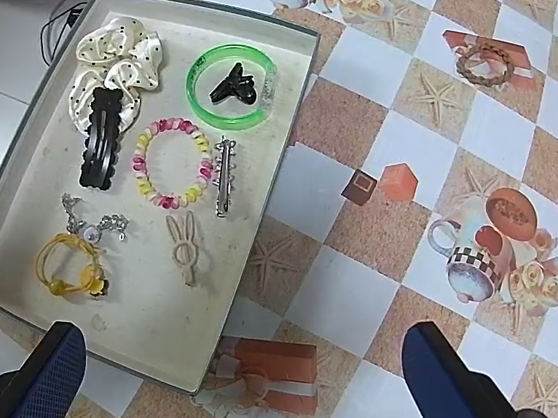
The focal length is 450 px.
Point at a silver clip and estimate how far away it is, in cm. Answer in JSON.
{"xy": [223, 170], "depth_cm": 34.2}
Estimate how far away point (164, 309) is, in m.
0.323
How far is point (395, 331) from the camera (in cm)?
31.2
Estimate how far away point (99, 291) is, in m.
0.319
